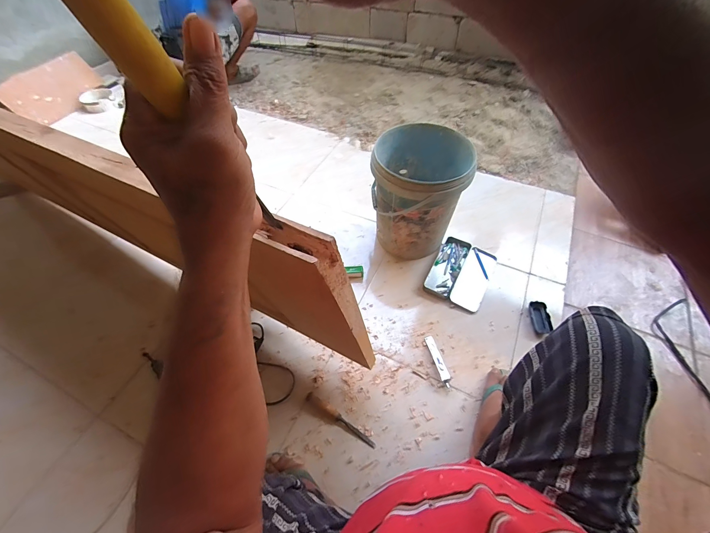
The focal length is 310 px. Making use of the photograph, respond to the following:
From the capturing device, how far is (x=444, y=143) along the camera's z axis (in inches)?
39.64

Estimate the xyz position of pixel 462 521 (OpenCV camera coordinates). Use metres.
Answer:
(0.107, 0.255, 0.309)

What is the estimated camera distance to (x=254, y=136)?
5.123 feet

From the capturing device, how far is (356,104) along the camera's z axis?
1.793 meters

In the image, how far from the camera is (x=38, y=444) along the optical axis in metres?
0.826

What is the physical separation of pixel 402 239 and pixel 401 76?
1.643 metres

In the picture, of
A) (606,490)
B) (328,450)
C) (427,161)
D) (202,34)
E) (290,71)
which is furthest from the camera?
(290,71)

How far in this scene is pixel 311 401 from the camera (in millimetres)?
858

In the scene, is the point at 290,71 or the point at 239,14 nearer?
the point at 239,14

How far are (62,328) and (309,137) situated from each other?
129.1 centimetres

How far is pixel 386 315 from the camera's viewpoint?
3.326 feet

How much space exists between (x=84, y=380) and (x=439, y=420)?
3.432 feet

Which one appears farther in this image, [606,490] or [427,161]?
[427,161]

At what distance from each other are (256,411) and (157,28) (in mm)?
2772

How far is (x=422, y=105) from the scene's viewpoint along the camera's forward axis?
1913mm

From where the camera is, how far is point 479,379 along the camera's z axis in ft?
2.929

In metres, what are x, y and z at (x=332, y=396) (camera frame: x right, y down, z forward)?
(-0.063, 0.365, 0.867)

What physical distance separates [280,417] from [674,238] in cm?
86.2

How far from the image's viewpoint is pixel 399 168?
1.092 meters

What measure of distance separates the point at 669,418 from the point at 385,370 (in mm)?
807

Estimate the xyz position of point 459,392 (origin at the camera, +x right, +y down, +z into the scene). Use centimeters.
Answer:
(29.7, 35.8, 87.4)

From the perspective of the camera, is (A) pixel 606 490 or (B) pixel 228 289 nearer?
(B) pixel 228 289

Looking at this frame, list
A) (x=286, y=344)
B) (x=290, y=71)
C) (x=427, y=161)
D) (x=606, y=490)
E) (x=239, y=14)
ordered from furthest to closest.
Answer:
(x=290, y=71)
(x=239, y=14)
(x=427, y=161)
(x=286, y=344)
(x=606, y=490)
